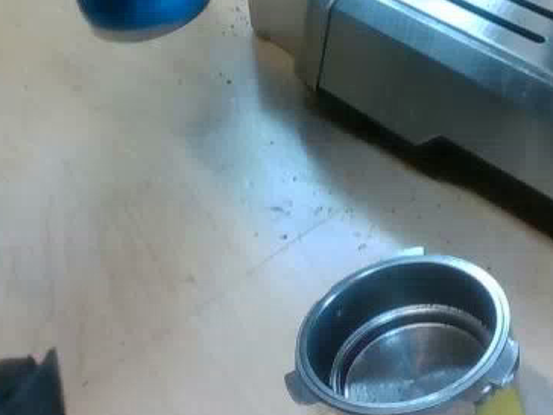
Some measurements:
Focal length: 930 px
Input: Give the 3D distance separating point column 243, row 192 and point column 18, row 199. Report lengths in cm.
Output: ~8.9 cm
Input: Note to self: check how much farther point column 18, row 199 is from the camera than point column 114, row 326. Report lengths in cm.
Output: ~5.3 cm
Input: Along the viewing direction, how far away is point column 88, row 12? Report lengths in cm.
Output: ~34.2 cm
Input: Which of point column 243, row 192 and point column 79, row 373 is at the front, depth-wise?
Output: Point column 79, row 373
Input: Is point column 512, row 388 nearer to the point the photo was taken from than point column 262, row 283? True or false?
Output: True
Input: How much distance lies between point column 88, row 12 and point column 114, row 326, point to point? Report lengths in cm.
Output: ~11.5 cm
